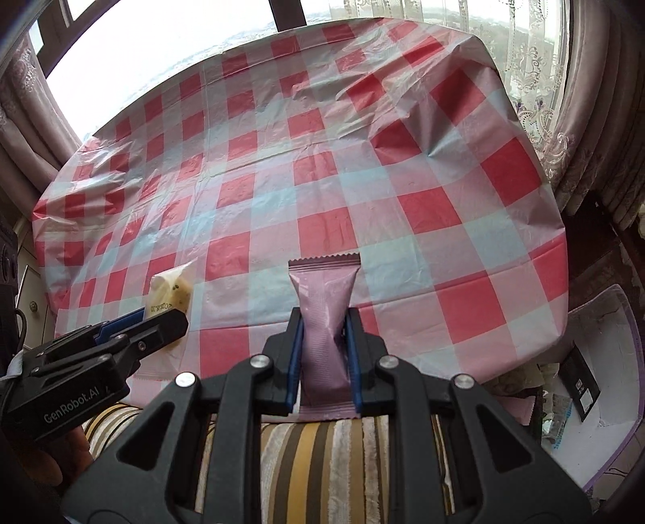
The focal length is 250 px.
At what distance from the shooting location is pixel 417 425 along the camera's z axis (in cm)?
4.8

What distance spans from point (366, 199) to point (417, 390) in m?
0.23

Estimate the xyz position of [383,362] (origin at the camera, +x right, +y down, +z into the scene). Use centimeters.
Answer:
(1.9, 3.8, 7.7)

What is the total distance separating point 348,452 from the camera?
0.384 ft

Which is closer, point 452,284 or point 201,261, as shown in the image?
point 452,284

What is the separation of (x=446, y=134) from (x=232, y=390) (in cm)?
31.0

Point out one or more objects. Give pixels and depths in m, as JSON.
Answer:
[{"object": "pink bar", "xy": [325, 319], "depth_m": 0.106}]

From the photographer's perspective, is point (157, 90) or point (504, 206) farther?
point (157, 90)

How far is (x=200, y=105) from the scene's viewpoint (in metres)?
0.40

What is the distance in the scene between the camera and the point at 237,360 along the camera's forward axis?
195 mm

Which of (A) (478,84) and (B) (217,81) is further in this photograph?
(B) (217,81)

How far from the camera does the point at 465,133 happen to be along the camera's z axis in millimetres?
224

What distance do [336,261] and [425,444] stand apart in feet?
0.32

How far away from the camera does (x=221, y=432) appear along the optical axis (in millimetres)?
47

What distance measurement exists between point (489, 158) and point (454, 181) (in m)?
0.05

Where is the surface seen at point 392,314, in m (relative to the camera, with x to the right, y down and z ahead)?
(0.054, 0.052, 0.194)

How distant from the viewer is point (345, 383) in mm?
97

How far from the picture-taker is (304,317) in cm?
10.9
